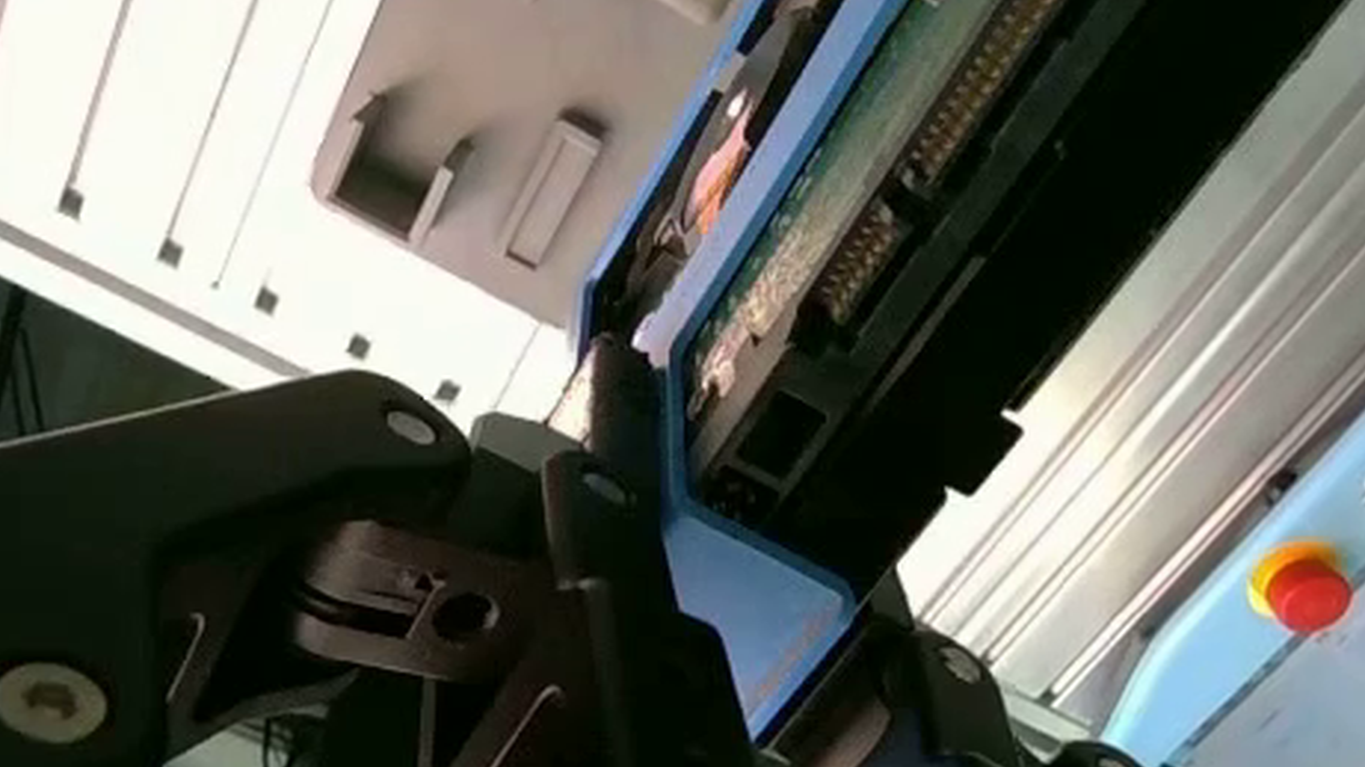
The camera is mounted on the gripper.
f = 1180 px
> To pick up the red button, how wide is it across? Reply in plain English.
About 29mm, judging by the image.
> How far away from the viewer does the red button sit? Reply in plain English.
455mm from the camera.
